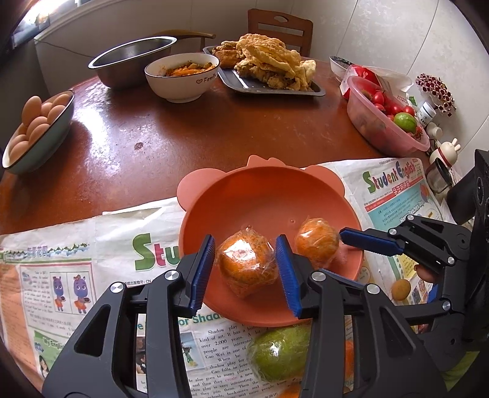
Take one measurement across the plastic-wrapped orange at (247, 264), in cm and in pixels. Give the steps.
Actual span ≈ 4.2 cm
Edge pixels: (232, 234), (260, 288)
Span in pixels = √((260 − 232)² + (288 − 234)²) = 61 px
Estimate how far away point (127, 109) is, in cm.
23.4
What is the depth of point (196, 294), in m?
0.07
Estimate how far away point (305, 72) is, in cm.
29.7
